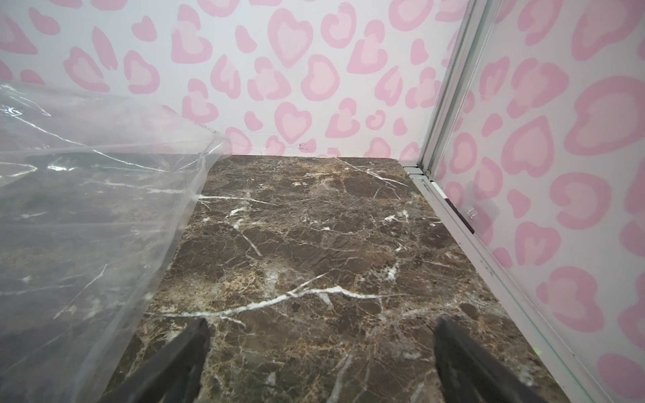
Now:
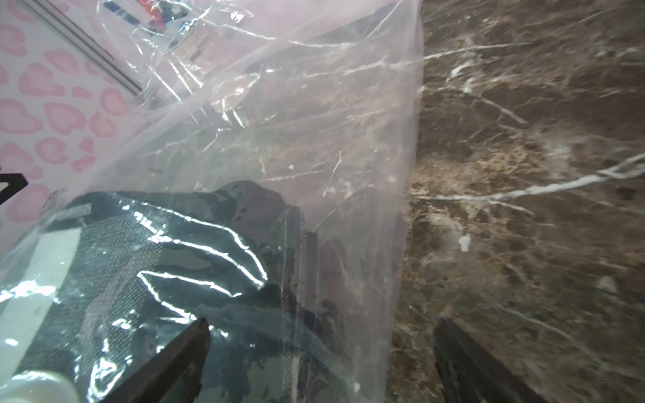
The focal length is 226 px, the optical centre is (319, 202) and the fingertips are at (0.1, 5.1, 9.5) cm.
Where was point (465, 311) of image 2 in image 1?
out of view
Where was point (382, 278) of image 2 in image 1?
out of view
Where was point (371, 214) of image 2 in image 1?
[107, 336]
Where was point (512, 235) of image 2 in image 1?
[226, 346]
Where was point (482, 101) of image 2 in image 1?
[242, 236]
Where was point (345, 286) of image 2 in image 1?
out of view
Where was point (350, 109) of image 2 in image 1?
[139, 223]
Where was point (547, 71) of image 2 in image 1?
[280, 224]
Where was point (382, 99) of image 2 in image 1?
[171, 221]
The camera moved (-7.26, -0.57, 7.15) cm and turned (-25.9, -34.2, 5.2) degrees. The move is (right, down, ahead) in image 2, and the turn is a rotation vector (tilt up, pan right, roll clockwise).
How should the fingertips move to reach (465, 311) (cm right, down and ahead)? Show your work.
Same point in image 1: out of view, so can't triangulate
Estimated depth ~ 14.6 cm
Right of the camera ~ 9.4 cm
Down from the camera ~ 6.6 cm
From the fingertips = (right, down, depth) - fingertips = (9.4, 6.6, 14.6) - (0.1, 5.1, 9.5) = (9.3, 1.5, 5.1) cm
Is that point where the fingertips would close? no
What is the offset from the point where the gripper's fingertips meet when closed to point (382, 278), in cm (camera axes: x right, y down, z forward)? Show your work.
Same point in image 1: out of view, so can't triangulate
Estimated depth ~ 17.6 cm
Right of the camera ~ 4.9 cm
Down from the camera ~ 5.5 cm
From the fingertips = (right, down, depth) - fingertips = (4.9, 5.5, 17.6) - (0.1, 5.1, 9.5) = (4.8, 0.4, 8.1) cm
Is that point where the fingertips would close? no
